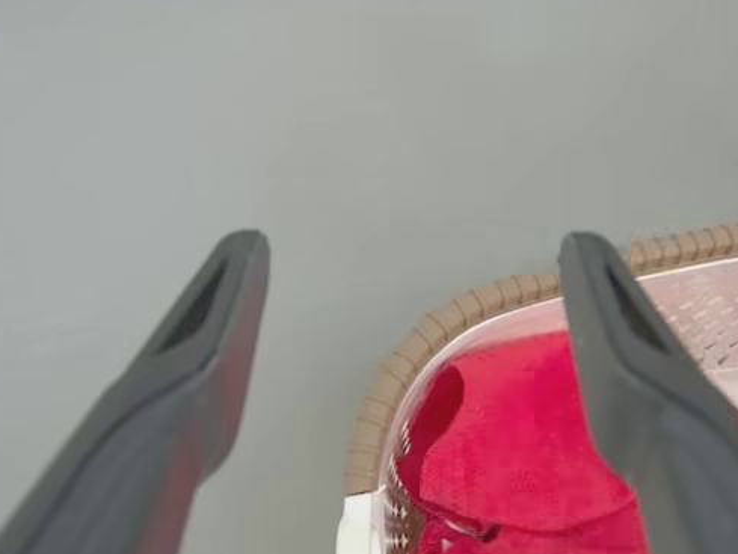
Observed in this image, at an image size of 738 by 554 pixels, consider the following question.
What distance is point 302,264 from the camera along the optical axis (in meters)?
0.390

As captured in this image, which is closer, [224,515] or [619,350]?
[619,350]

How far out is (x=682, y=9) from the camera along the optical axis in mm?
453

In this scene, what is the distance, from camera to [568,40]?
17.40 inches

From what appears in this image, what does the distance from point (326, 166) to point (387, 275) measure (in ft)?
0.235

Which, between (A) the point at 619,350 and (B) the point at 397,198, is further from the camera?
(B) the point at 397,198

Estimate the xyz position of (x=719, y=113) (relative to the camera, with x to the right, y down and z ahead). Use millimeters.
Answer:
(209, -98, 428)

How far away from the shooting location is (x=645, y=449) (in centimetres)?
7.8

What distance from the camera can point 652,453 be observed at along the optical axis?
0.253ft

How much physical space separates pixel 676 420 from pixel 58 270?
366 mm

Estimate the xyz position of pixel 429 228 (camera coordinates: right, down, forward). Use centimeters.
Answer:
(3.3, -2.7, 39.9)

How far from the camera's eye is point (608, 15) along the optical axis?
449 millimetres

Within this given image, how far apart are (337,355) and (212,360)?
0.959 feet

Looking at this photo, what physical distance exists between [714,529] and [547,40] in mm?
419

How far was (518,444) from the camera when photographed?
0.262 metres

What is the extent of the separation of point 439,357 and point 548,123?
230 mm

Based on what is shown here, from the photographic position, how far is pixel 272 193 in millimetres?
403

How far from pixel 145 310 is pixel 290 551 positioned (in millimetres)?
137

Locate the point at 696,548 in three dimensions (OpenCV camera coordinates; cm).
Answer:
(2.9, 2.4, 6.7)

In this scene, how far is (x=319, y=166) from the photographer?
1.341 feet
